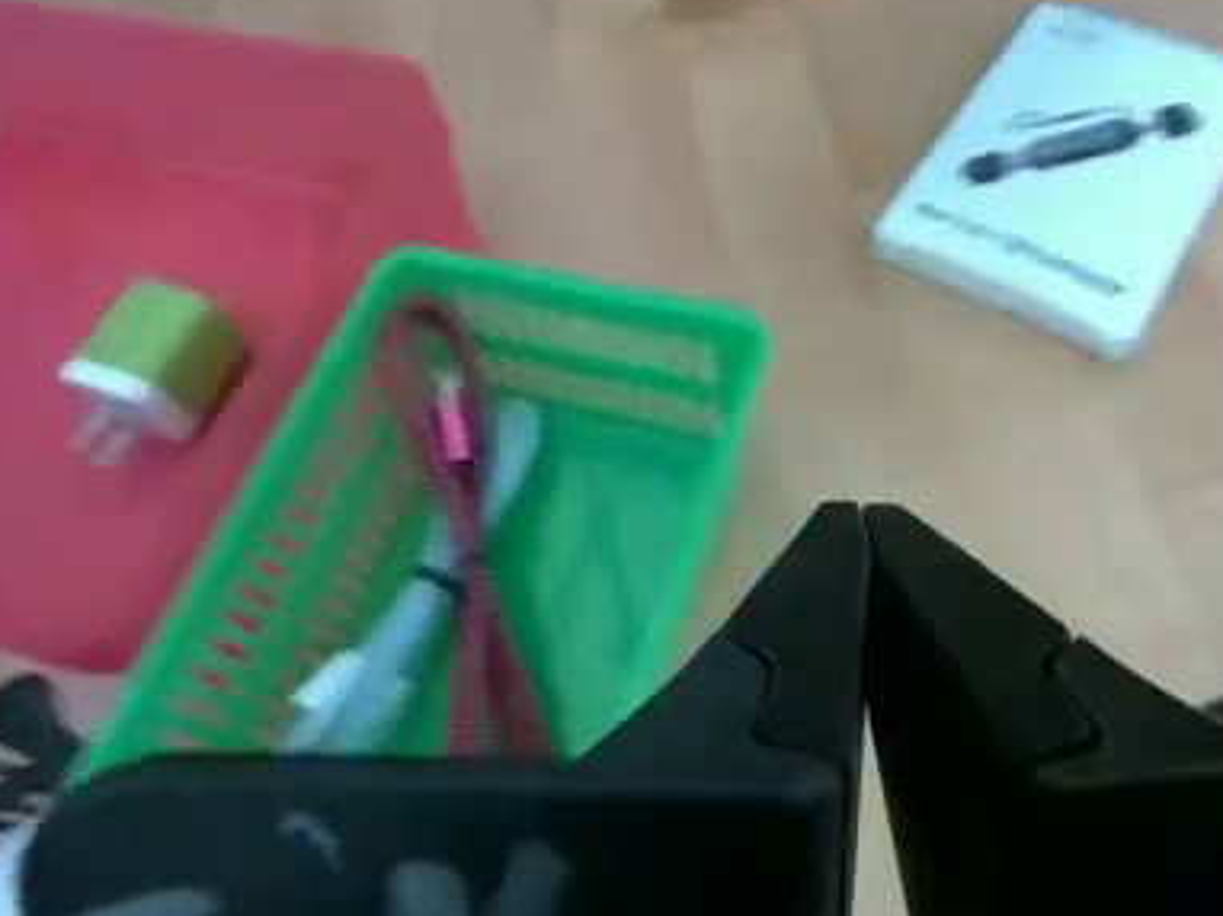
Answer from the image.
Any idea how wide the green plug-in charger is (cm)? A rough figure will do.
4 cm
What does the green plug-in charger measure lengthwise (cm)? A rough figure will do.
6 cm
